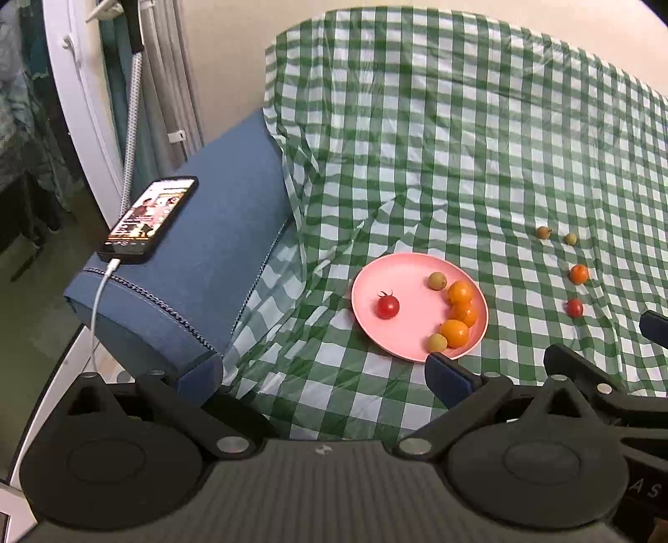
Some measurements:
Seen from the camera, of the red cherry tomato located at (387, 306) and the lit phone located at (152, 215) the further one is the red cherry tomato.
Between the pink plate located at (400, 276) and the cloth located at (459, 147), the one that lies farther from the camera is the cloth.
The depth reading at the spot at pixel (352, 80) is 23.4 inches.
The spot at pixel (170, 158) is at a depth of 30.3 inches.
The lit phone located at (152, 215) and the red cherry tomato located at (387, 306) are 12.5 inches apart.
